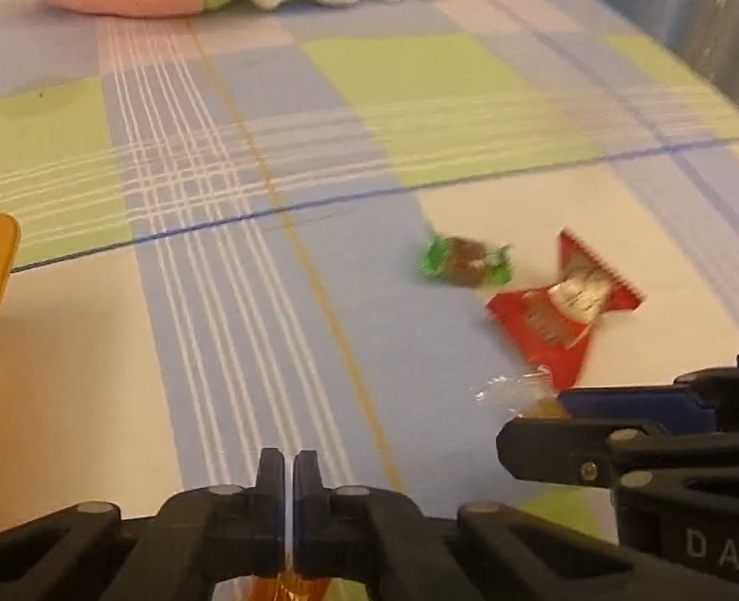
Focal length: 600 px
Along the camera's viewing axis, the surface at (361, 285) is 273 mm out.
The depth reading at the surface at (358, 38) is 431 mm.
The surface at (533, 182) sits 339 mm from the camera.
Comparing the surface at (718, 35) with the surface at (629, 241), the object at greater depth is the surface at (718, 35).
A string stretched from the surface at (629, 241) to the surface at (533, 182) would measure 66 mm.
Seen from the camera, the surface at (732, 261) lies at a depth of 324 mm.
